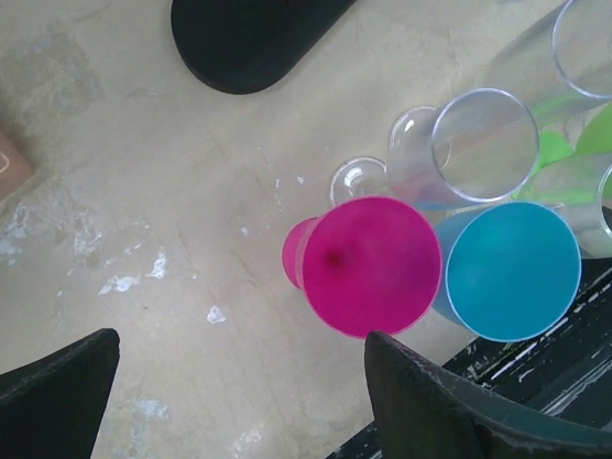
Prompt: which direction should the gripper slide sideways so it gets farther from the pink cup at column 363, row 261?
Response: left

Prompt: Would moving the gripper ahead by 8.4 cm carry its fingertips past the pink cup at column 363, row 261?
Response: no

